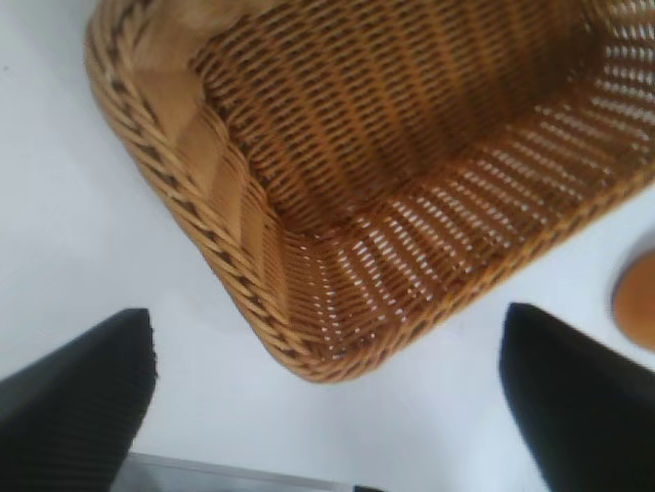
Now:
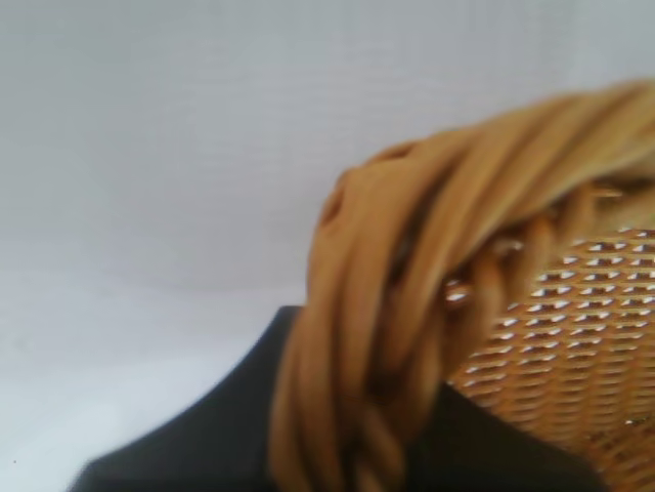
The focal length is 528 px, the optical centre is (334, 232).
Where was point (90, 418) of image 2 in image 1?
[39, 165]
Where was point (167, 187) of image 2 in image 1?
out of view
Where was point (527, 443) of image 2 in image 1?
on the gripper
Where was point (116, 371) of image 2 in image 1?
[81, 131]
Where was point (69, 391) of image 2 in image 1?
[34, 128]
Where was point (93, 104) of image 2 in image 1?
out of view
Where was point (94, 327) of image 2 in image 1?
[83, 80]
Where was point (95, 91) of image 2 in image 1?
out of view
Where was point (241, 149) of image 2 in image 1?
out of view
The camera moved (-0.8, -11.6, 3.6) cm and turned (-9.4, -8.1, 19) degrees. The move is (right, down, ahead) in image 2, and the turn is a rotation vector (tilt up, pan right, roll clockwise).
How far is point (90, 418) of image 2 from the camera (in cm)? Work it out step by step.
In image 1: (39, 165)
Lens distortion: small
With the camera's turn undone = (39, 165) rotated by (9.4, 8.1, -19) degrees = (106, 168)
Shift in y = 168 − 418 = -250 px
Pixels from centre = 168 − 232 = -64 px
Depth = (focal length × move down − pixels from centre × move ahead) ÷ shift = (528 × (-11.6) − (-64) × 3.6) ÷ (-250) = (-6124.8 − (-230.4)) ÷ (-250) = -5894.4 ÷ (-250) = 23.6 cm
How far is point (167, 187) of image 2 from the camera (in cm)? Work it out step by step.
In image 1: out of view, so can't triangulate
Depth ≈ 20.9 cm
